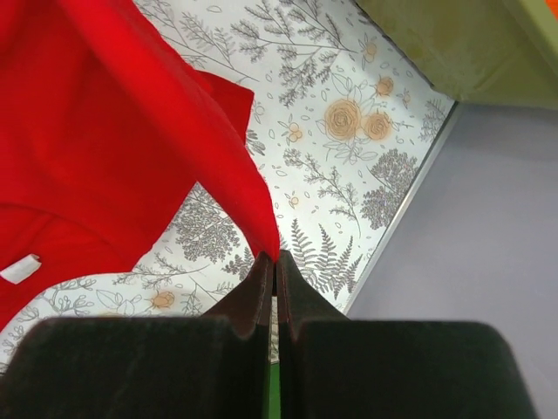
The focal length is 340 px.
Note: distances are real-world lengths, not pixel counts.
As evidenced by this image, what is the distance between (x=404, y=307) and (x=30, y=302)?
0.367 metres

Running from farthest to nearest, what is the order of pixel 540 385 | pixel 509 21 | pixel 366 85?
pixel 366 85, pixel 540 385, pixel 509 21

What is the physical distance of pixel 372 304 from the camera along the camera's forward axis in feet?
1.359

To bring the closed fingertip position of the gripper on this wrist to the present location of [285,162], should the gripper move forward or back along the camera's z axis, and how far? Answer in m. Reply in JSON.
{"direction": "forward", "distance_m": 0.184}

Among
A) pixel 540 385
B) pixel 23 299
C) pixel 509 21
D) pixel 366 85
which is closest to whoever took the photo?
pixel 509 21

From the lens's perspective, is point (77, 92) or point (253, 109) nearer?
point (77, 92)

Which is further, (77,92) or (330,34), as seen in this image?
(330,34)

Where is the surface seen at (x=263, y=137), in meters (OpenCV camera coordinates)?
(-0.014, -0.071, 0.319)

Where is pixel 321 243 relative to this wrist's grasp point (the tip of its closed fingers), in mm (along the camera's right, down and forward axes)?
(47, 13, 221)

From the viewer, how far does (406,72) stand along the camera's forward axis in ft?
1.137

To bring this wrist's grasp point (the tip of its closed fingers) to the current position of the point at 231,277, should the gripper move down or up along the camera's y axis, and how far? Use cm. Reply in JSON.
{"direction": "down", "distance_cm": 4.6}

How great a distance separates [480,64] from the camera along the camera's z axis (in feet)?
0.840

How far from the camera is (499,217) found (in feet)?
1.082

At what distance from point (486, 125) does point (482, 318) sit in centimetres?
21.1

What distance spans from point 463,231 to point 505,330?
10.4 cm

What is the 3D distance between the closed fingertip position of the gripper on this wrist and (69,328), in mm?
117

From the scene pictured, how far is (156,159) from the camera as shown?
292 mm

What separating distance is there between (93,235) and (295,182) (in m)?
0.188

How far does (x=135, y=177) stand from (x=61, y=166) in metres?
0.056

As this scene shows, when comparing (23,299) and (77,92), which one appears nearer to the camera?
(77,92)

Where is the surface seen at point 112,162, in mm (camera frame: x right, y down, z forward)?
(-139, -42, 282)

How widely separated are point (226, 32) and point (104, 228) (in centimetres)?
19.4

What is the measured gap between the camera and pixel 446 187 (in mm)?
392

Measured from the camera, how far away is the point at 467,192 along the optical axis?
367mm

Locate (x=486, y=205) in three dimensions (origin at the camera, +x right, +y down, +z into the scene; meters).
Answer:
(0.211, -0.008, 0.345)

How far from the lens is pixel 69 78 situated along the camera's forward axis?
255 mm

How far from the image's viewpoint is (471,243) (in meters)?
0.344
